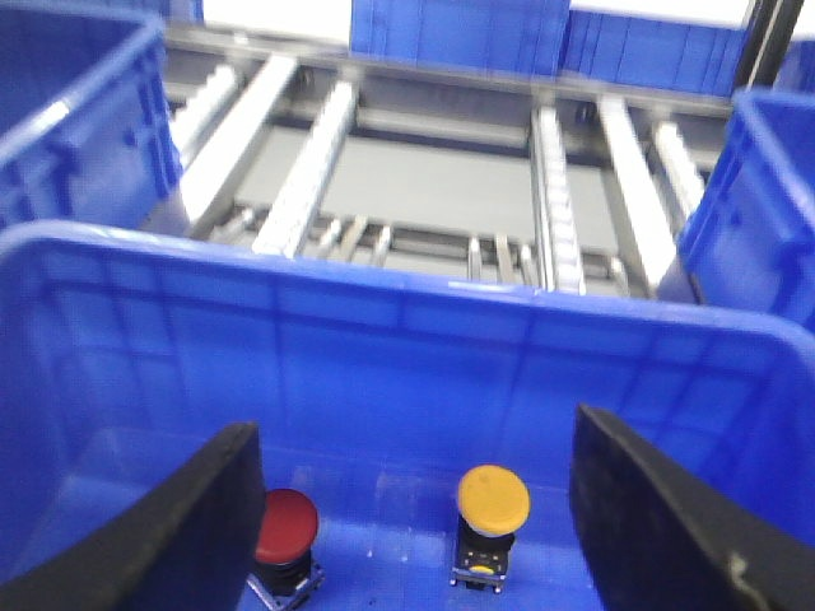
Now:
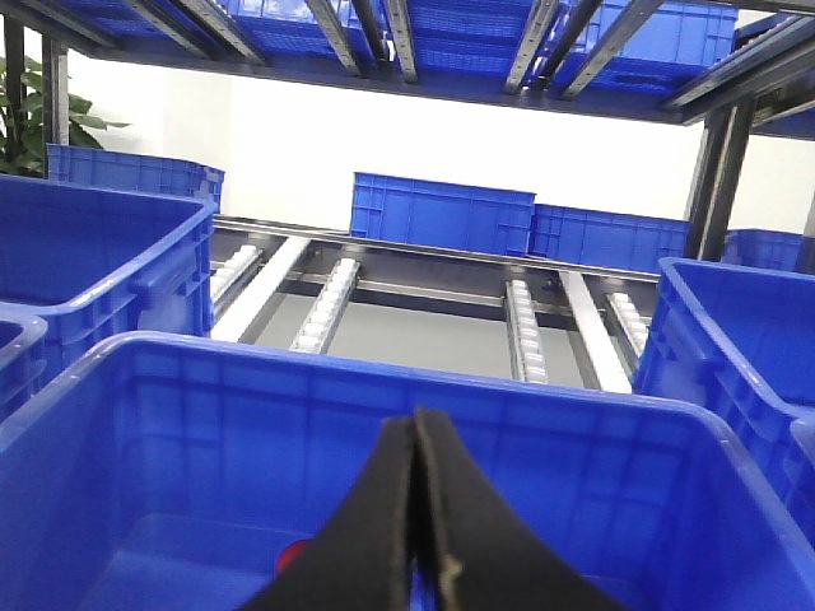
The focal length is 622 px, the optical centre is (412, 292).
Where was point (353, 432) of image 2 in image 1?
[336, 349]
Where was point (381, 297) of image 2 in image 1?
[384, 133]
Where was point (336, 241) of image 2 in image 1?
[329, 65]
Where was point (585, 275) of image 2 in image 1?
[628, 107]
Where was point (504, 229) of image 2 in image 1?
[532, 42]
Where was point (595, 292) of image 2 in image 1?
[638, 126]
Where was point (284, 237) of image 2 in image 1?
[267, 57]
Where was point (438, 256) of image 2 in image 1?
[454, 85]
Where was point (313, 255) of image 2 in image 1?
[303, 80]
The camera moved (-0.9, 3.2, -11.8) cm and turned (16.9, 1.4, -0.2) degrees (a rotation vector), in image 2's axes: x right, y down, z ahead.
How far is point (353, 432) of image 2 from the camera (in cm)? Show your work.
Match in image 1: (336, 349)
Lens distortion: small
Corrected for the turn = (336, 349) rotated by (-16.9, -1.4, 0.2) degrees = (314, 545)
Parallax in y = 545 - 432 = 113 px
Pixels from centre = 545 - 292 = 253 px
Depth = (focal length · move down - pixels from centre · move ahead) / parallax = (622 · 3.2 - 253 · (-11.8)) / 113 = (1990.4 - (-2985.4)) / 113 = 4975.8 / 113 = 44.0 cm
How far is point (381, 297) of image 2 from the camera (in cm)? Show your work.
Match in image 1: (384, 133)
Lens distortion: small
Corrected for the turn = (384, 133) rotated by (-16.9, -1.4, 0.2) degrees = (370, 320)
Parallax in y = 320 - 297 = 23 px
Pixels from centre = 320 - 292 = 28 px
Depth = (focal length · move down - pixels from centre · move ahead) / parallax = (622 · 3.2 - 28 · (-11.8)) / 23 = (1990.4 - (-330.4)) / 23 = 2320.8 / 23 = 100.9 cm
